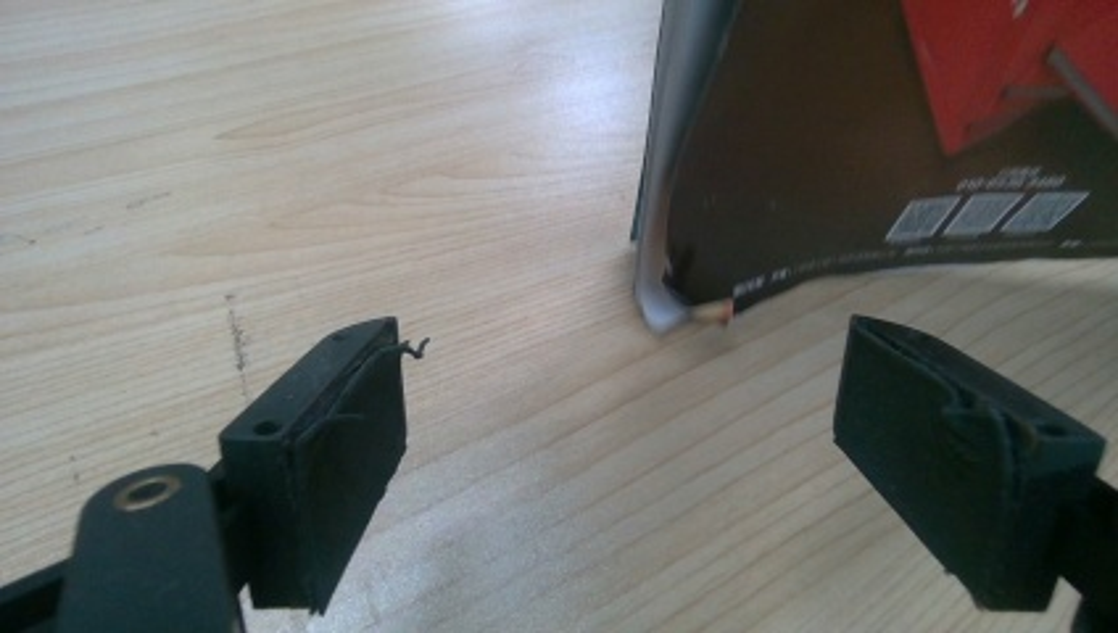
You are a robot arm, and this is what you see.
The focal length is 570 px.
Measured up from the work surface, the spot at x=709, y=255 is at 0.033 metres.
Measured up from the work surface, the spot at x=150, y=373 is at 0.000 metres.
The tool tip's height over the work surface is 0.057 metres.
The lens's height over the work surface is 0.154 metres.
